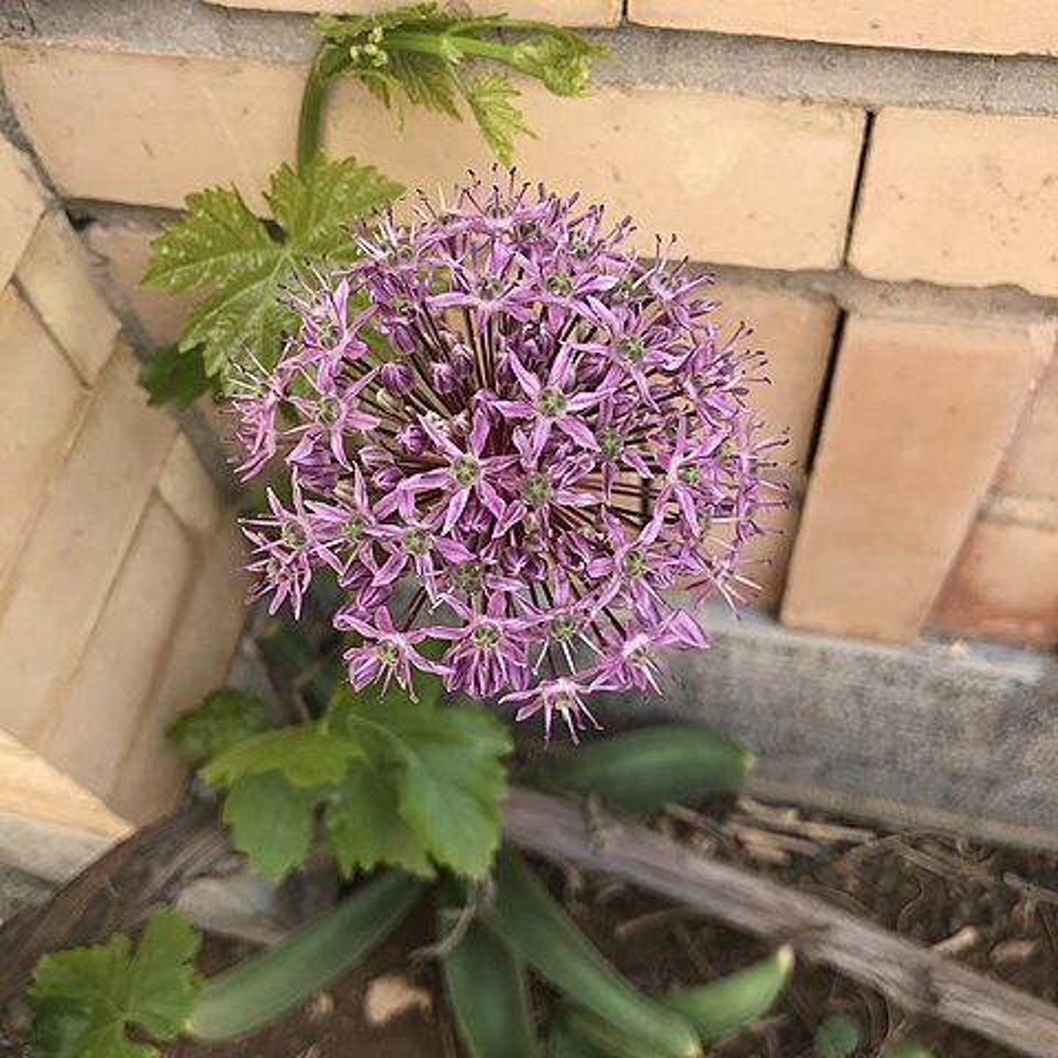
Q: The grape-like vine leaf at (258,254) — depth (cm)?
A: The distance between the lens and the grape-like vine leaf at (258,254) is 50.1 centimetres.
